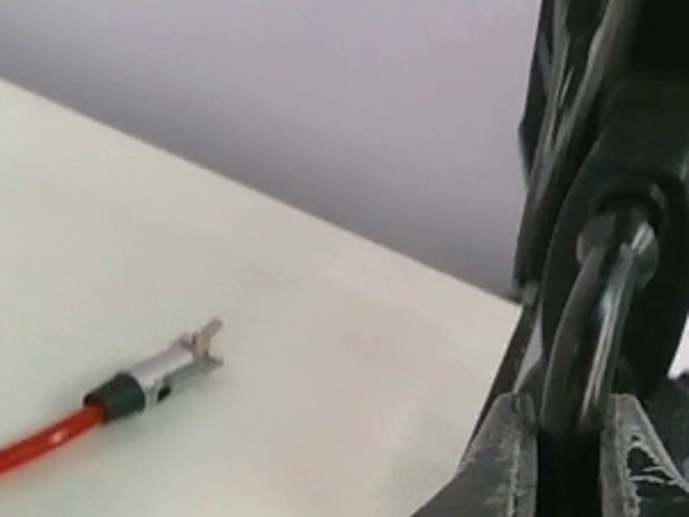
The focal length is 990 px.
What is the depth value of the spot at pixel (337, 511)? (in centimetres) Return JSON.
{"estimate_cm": 54.0}
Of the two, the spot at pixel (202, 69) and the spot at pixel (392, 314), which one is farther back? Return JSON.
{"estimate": "spot at pixel (202, 69)"}
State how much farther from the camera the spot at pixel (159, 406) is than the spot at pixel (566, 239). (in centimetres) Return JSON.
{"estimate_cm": 41.8}
